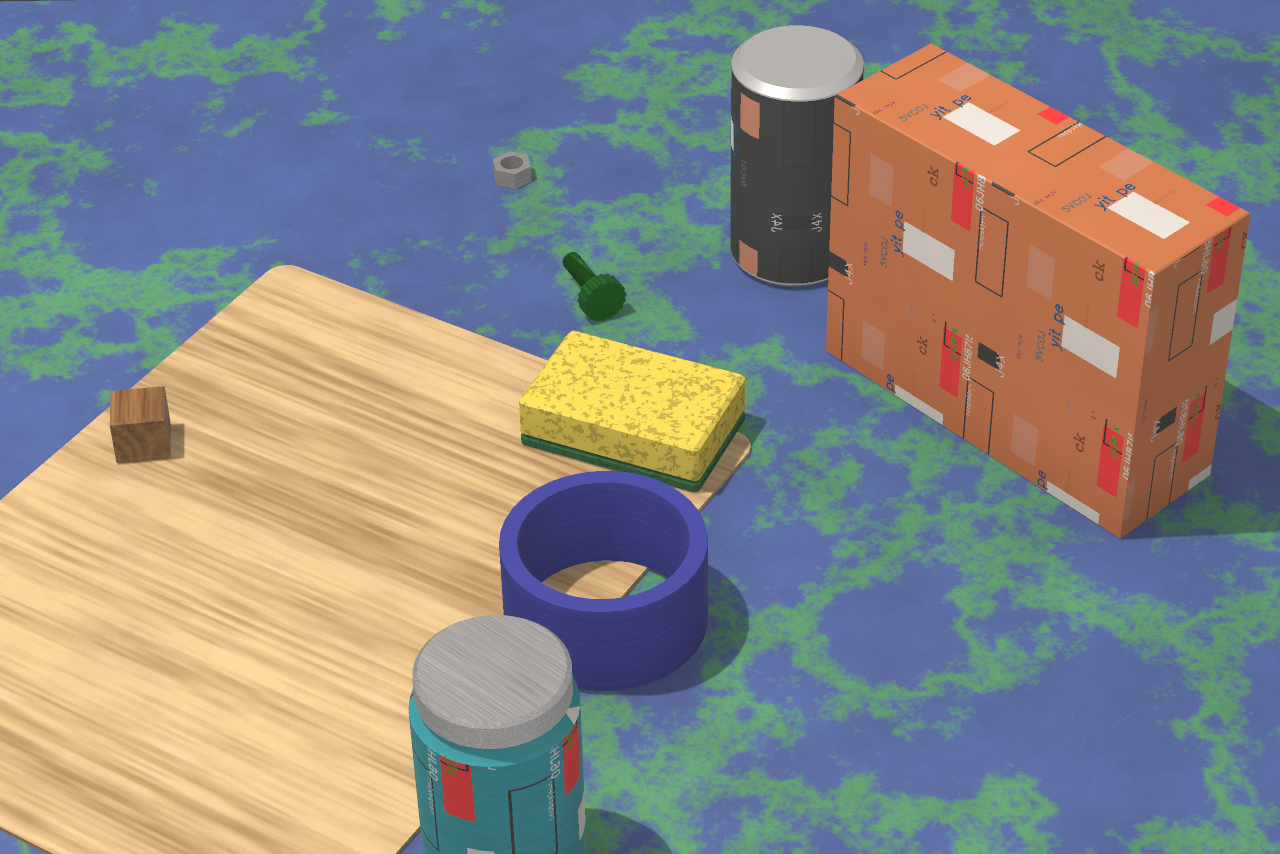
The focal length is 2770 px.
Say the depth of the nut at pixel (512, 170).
5 feet
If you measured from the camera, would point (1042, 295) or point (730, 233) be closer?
point (1042, 295)
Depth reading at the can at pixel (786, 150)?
5 feet
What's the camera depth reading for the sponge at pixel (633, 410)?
4 feet
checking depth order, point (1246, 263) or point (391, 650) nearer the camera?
point (391, 650)
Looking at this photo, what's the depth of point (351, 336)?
5 feet
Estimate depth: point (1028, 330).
4 feet
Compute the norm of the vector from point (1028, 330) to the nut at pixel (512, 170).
1 foot
